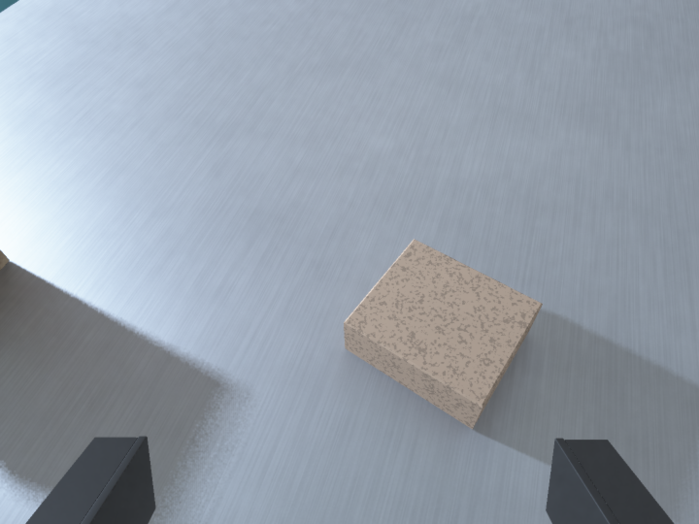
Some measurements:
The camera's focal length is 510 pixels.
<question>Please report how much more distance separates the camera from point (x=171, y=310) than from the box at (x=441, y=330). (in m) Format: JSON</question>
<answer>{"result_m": 0.041}</answer>
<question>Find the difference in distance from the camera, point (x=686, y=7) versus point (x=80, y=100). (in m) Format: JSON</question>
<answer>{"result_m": 0.069}</answer>
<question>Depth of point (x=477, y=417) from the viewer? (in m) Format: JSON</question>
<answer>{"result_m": 0.217}</answer>
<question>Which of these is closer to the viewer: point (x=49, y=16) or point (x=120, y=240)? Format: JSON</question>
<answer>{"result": "point (x=120, y=240)"}</answer>
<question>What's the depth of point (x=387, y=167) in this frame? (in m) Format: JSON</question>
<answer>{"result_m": 0.337}</answer>
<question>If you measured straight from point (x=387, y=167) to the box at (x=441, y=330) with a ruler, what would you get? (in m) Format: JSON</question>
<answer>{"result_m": 0.142}</answer>
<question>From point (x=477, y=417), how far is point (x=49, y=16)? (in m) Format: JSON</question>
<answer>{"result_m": 0.512}</answer>
